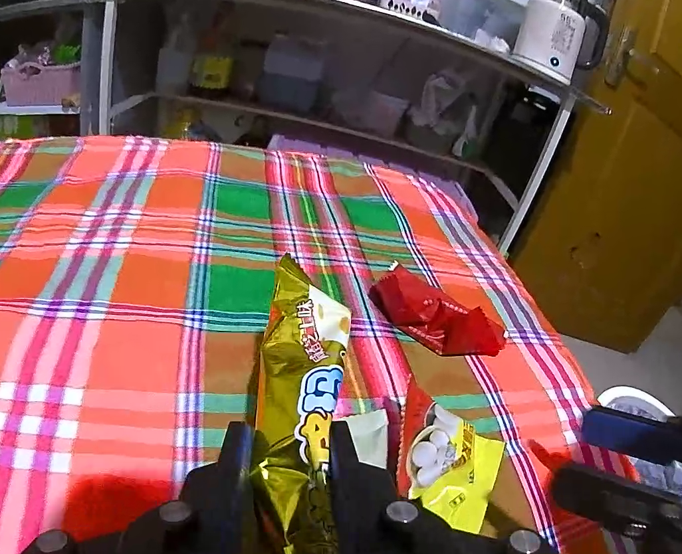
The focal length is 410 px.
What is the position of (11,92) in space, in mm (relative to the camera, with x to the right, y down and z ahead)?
(-740, -472, 653)

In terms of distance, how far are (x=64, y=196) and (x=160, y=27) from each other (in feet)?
3.011

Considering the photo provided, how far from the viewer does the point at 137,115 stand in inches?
37.45

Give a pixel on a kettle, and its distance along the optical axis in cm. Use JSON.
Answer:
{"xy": [555, 29], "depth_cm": 65.5}

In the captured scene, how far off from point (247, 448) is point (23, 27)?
1.196 m

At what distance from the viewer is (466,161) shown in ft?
3.677

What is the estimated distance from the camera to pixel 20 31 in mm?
671

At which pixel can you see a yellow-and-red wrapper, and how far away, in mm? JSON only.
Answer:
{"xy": [449, 461], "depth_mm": 147}

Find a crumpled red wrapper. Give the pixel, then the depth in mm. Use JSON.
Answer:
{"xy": [435, 315], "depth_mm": 235}

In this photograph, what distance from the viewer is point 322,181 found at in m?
0.380

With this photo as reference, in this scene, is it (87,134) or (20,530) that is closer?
(20,530)

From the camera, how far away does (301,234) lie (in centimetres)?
29.5

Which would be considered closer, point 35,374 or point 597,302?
point 35,374

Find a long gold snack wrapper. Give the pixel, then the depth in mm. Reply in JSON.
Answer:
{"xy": [302, 341], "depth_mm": 134}

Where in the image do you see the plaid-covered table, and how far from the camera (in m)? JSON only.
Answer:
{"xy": [30, 328], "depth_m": 0.156}

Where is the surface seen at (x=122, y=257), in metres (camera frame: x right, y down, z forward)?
(-0.128, -0.014, 0.217)

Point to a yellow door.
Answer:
[661,129]

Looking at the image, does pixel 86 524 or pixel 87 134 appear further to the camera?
pixel 87 134

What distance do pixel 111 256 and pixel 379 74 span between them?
3.639ft

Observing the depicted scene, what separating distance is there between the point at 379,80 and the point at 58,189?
1.061 meters

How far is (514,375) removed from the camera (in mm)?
232

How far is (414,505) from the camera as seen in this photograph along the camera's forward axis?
0.250 ft

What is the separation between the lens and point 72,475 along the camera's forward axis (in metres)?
0.113
